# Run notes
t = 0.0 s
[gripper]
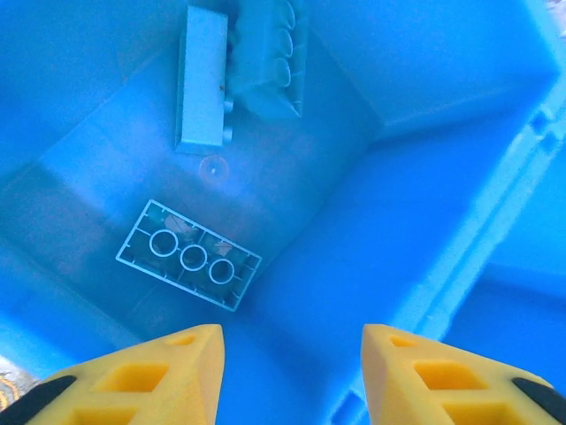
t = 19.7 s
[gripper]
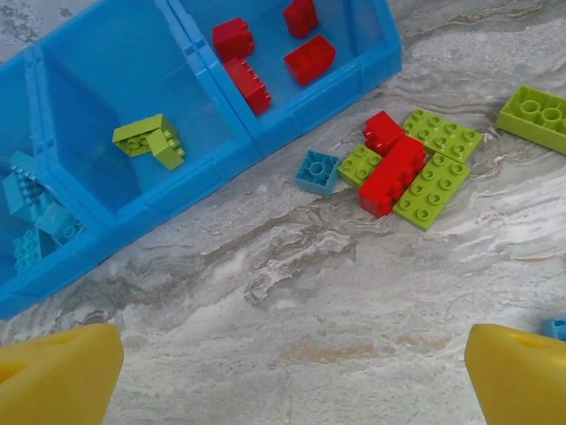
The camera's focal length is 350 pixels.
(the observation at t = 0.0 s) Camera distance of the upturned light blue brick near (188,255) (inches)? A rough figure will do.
7 in

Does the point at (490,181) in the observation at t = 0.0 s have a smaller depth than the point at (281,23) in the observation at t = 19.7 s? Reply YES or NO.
YES

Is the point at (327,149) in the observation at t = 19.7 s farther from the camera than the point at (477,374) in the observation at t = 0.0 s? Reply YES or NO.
YES

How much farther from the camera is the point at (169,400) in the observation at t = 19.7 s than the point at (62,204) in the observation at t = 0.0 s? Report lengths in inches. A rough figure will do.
5 in

